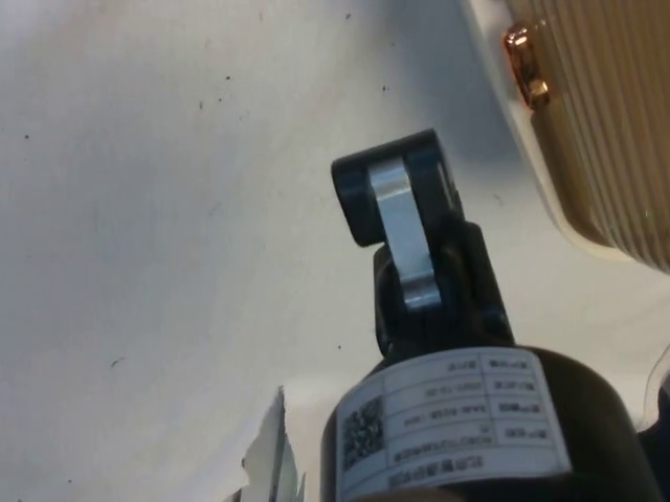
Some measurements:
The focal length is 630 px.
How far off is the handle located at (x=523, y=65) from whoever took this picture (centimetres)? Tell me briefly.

About 30 centimetres from the camera.

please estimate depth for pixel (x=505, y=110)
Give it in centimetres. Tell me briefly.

Looks like 34 centimetres.

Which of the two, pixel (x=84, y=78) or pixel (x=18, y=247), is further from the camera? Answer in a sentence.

Pixel (x=18, y=247) is the more distant one.

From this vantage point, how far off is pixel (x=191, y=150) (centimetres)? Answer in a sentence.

It's 46 centimetres away.

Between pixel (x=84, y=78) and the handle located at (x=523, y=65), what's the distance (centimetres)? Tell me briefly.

Roughly 28 centimetres in a straight line.

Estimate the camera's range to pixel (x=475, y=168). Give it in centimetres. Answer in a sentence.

The depth is 51 centimetres.

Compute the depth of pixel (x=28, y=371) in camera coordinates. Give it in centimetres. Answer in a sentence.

The depth is 56 centimetres.

